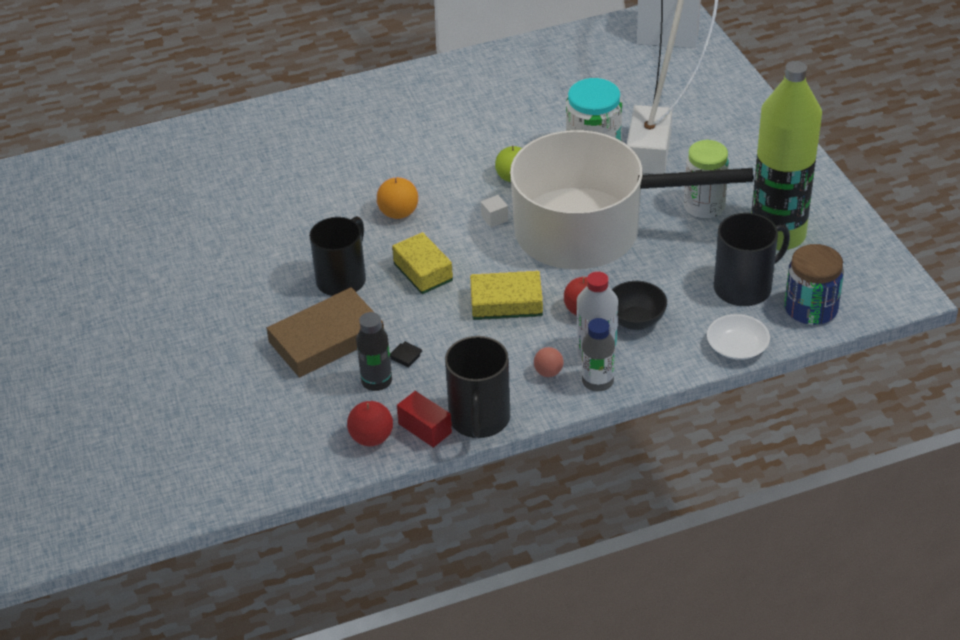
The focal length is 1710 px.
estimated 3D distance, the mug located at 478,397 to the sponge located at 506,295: 0.3 m.
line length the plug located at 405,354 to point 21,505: 0.6 m.
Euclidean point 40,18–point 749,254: 3.0 m.
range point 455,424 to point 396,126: 0.7 m.
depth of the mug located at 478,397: 2.3 m.
